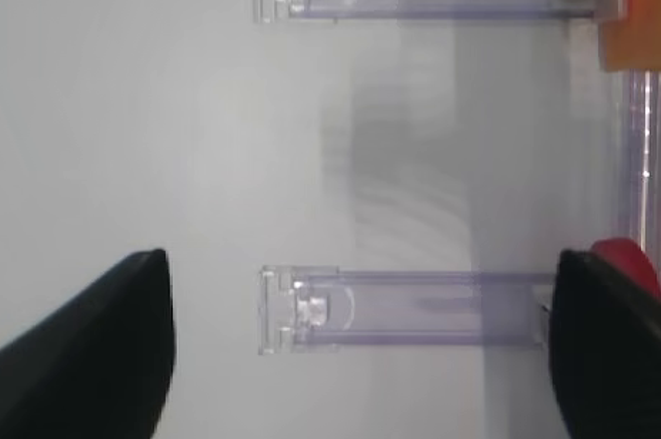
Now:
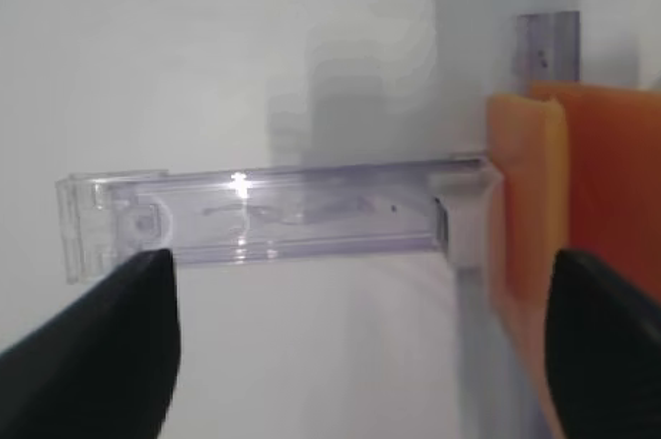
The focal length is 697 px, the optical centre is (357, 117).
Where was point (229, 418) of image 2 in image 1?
[367, 152]
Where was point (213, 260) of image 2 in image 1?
[367, 15]
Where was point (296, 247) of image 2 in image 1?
[436, 9]
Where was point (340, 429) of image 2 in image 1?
[458, 169]
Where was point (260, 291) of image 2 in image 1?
[402, 45]
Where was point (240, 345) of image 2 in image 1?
[382, 91]
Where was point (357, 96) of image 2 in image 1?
out of view
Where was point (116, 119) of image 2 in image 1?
out of view
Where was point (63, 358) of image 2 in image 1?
on the gripper
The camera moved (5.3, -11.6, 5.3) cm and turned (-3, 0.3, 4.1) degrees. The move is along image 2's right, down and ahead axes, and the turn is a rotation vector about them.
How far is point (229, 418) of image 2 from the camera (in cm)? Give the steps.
In image 1: (367, 152)
Lens distortion: small
Corrected for the turn = (367, 152) rotated by (3, -0.3, -4.1) degrees = (365, 115)
Shift in y = 115 - 418 = -303 px
Pixels from centre = 115 - 117 = -2 px
Depth = (focal length · move down - pixels from centre · move ahead) / shift = (697 · (-11.6) - (-2) · 5.3) / (-303) = (-8085.2 - (-10.6)) / (-303) = -8074.6 / (-303) = 26.6 cm
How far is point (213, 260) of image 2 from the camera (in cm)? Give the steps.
In image 1: (367, 15)
Lens distortion: small
Corrected for the turn = (367, 15) rotated by (3, -0.3, -4.1) degrees = (355, -23)
Shift in y = -23 - 260 = -283 px
Pixels from centre = -23 - 117 = -140 px
Depth = (focal length · move down - pixels from centre · move ahead) / shift = (697 · (-11.6) - (-140) · 5.3) / (-283) = (-8085.2 - (-742)) / (-283) = -7343.2 / (-283) = 25.9 cm
